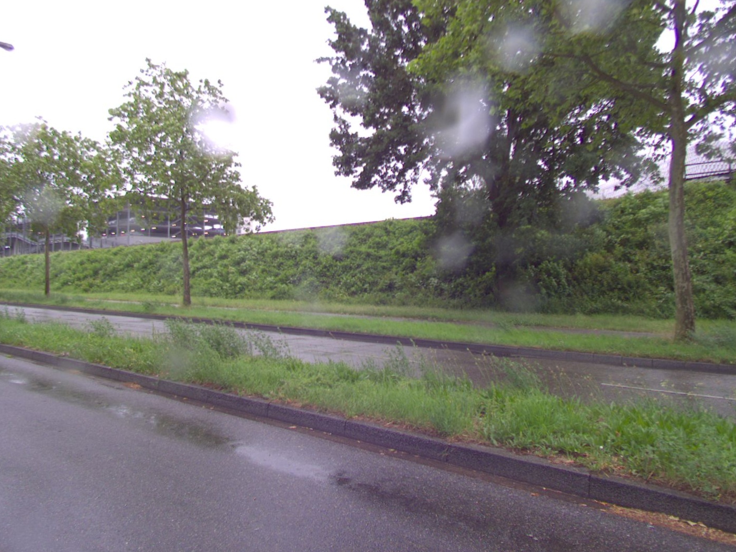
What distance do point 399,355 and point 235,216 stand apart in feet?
51.5

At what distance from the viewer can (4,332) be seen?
9.92m

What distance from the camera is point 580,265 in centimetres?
2608

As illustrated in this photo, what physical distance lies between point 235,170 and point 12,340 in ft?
40.7

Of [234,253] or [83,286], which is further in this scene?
[83,286]

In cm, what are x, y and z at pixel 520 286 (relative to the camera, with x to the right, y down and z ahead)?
(702, 46, 2524)

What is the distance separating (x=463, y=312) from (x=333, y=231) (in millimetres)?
19669

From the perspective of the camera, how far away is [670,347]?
11096mm

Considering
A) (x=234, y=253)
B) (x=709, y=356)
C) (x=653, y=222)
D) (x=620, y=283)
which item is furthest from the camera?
(x=234, y=253)

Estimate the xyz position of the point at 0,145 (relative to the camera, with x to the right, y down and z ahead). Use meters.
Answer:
(-23.22, -8.05, 30.69)

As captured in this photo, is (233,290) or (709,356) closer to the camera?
(709,356)

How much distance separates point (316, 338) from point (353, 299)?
54.6ft

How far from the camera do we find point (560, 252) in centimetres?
2338

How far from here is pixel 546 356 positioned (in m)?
11.6

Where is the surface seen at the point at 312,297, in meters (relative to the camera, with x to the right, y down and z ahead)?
(-3.54, 1.33, 32.84)

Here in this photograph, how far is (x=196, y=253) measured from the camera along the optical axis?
48467 millimetres

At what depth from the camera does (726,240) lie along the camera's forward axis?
2324 centimetres

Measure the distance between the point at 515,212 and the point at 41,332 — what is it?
19.6 metres

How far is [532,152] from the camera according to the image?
2234cm

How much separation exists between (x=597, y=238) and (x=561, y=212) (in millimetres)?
1819

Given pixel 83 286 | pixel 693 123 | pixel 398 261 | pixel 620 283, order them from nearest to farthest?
pixel 693 123
pixel 620 283
pixel 398 261
pixel 83 286

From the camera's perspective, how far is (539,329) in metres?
15.5

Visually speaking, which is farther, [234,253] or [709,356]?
[234,253]
